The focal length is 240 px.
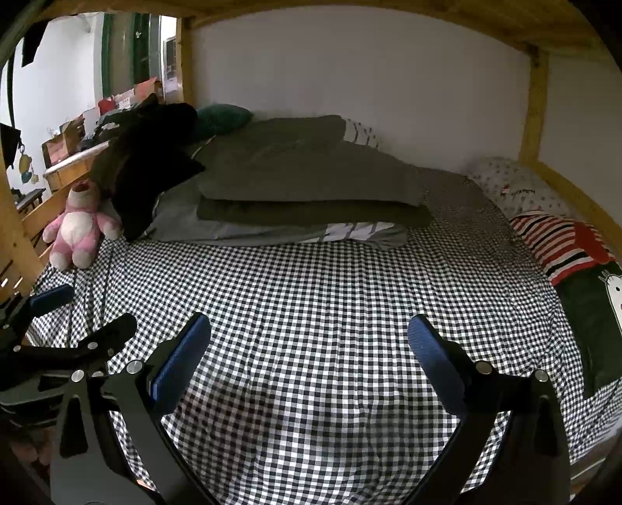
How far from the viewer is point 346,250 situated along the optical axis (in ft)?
1.71

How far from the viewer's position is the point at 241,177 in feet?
1.66

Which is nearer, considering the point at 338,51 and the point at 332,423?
the point at 332,423

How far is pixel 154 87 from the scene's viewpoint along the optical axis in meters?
1.00

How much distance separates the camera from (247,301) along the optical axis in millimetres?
413

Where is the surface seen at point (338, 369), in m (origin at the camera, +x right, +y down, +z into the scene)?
(0.041, 0.167, 0.309)

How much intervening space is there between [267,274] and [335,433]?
31.5 cm

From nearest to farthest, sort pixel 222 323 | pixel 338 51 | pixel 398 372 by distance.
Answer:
1. pixel 398 372
2. pixel 222 323
3. pixel 338 51

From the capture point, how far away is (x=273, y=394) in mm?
280

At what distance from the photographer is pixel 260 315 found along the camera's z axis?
15.22 inches

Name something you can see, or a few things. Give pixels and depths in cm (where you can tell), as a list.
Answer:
- folded olive-grey blanket (303, 175)
- spotted pillow (513, 187)
- red-striped pillow (560, 241)
- pink plush bear (80, 225)
- black garment (152, 163): 56.7 cm

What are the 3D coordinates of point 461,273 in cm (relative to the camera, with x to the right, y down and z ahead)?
(34.4, 4.8, 46.2)

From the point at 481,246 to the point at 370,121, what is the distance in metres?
0.79

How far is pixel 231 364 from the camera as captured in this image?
1.020 feet

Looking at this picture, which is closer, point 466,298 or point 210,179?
point 466,298

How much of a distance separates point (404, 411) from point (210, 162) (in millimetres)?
794

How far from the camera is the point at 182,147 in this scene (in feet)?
2.34

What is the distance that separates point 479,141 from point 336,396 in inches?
50.50
